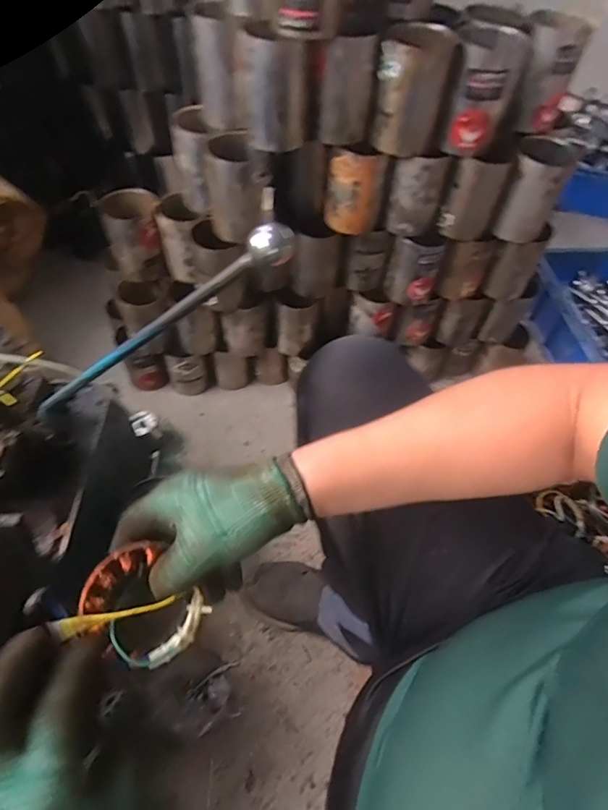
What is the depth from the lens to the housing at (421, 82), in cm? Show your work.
Opposite edges: (424, 22), (406, 158)
Physical size across the view ≈ 18.9 cm
Apparent size = √((424 - 406)² + (158 - 22)²) = 137 px
Focal length ≈ 470 px
Distance = focal length × physical size / apparent size = 470 × 18.9 / 137 = 64.8 cm
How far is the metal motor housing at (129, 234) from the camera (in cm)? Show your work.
Opposite edges: (129, 188), (129, 280)
Physical size across the view ≈ 16.8 cm
Apparent size = 280 - 188 = 92 px
Distance = focal length × physical size / apparent size = 470 × 16.8 / 92 = 85.8 cm
